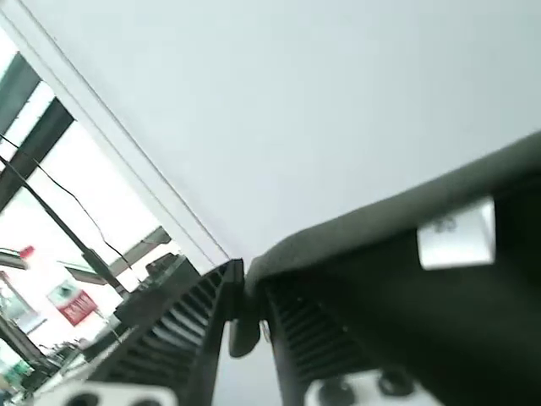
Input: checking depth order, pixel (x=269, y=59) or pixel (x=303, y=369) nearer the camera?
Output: pixel (x=303, y=369)
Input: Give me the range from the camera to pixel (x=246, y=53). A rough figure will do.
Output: 584 mm
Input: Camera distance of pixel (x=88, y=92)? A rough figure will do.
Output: 638 mm
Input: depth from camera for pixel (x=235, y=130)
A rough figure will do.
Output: 611 mm
